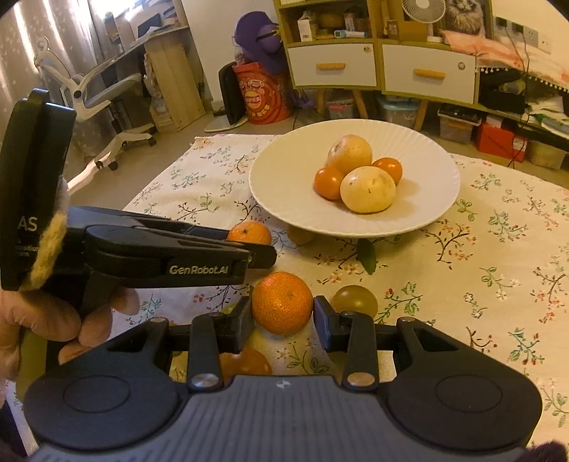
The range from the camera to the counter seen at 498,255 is 17.3 centimetres.
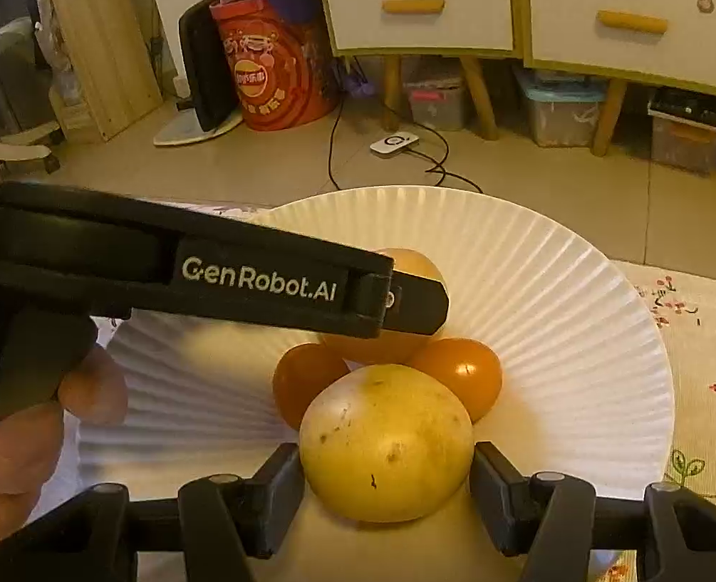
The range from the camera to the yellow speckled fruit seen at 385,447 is 11.5 centimetres.
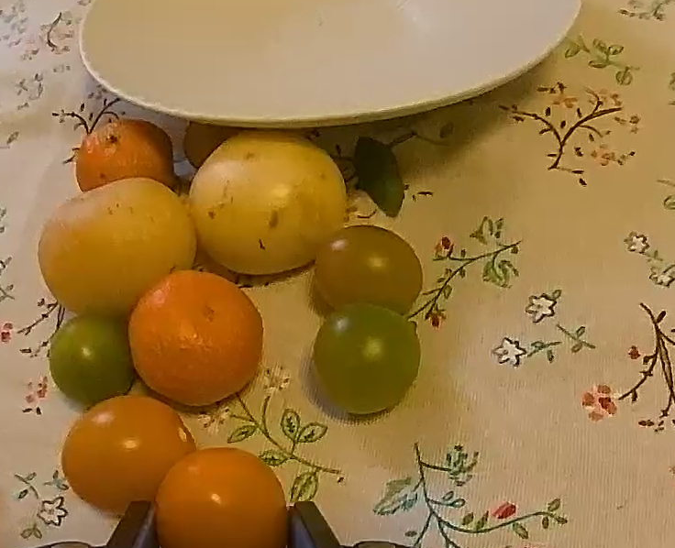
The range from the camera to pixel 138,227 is 19.6 centimetres.
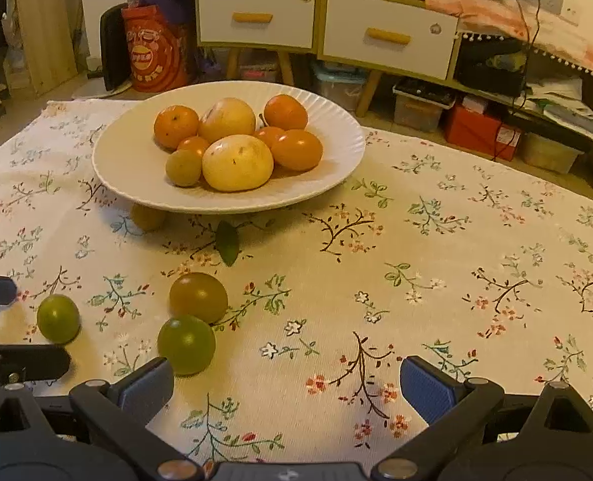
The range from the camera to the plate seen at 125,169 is 24.6 centimetres.
